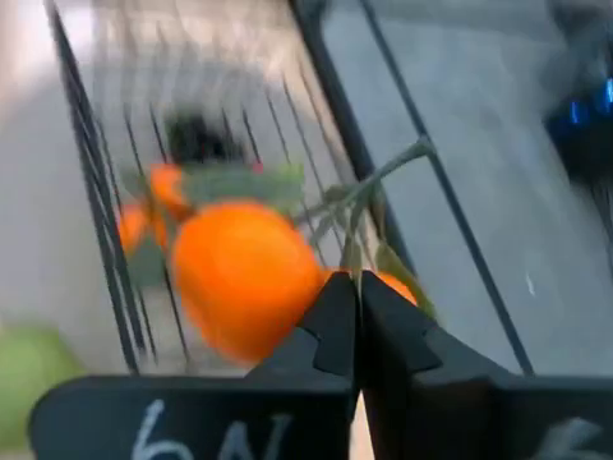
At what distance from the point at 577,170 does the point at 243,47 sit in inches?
83.75

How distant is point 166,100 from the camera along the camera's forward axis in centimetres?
42.9

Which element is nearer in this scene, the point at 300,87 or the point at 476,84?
the point at 300,87

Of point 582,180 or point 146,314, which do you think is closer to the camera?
point 146,314

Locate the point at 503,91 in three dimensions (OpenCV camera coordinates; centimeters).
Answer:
(104.1, -73.1, 217.6)

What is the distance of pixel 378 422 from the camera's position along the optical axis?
6.9 cm

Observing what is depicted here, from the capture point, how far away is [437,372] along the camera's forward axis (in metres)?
0.062

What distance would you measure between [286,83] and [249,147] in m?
0.119

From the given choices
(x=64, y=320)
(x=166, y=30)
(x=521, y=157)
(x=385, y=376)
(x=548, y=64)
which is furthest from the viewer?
(x=548, y=64)

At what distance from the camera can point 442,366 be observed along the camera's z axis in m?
0.064

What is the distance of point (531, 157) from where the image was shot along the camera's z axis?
204.9 cm

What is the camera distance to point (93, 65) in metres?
0.404

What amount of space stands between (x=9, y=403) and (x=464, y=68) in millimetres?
2264

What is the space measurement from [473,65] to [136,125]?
2.127 m

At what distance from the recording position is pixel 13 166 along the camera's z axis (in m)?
0.339

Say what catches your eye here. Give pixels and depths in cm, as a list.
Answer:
- leafy twig bearing oranges (240, 284): 10.8 cm

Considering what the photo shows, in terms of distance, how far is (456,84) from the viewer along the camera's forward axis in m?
1.982

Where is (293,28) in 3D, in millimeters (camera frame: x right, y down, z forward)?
(-19, -275, 563)
